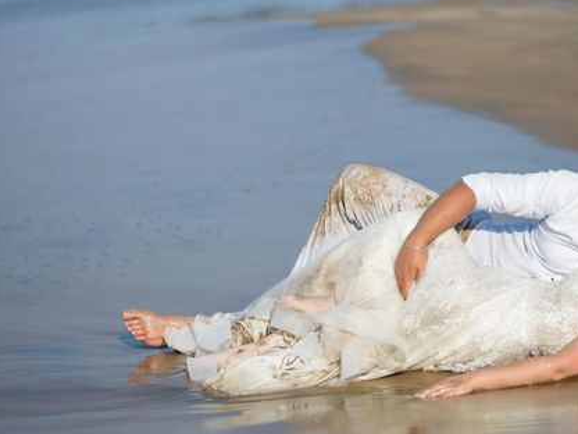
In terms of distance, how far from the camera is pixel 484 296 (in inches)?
191

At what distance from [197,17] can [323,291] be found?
41.1 ft

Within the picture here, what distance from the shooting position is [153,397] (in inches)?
191

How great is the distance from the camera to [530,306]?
4.76 metres

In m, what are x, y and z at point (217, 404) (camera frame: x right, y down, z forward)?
(-0.26, 0.68, 4.70)

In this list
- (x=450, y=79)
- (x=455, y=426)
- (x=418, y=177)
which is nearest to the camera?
(x=455, y=426)

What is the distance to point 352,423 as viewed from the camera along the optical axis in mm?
4303

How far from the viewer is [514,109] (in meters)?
10.3

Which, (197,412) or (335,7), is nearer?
(197,412)

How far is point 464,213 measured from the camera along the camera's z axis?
489 cm

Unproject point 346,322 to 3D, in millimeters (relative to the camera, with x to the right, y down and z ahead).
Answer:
(216, 393, 4806)

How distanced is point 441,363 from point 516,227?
682 mm

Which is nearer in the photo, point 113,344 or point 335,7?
point 113,344

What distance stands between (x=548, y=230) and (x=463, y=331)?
1.75 ft

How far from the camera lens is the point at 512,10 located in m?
16.5

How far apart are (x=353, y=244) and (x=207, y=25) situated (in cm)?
1141

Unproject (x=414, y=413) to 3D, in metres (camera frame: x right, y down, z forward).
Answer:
(0.43, 0.67, 4.35)

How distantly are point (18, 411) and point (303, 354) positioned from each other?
3.47 feet

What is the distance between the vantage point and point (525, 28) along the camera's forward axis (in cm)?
1461

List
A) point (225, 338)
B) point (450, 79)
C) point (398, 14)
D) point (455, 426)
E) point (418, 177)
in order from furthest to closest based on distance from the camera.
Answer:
1. point (398, 14)
2. point (450, 79)
3. point (418, 177)
4. point (225, 338)
5. point (455, 426)

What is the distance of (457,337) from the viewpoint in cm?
486

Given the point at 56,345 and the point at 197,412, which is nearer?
the point at 197,412

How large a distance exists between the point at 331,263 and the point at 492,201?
2.37 ft
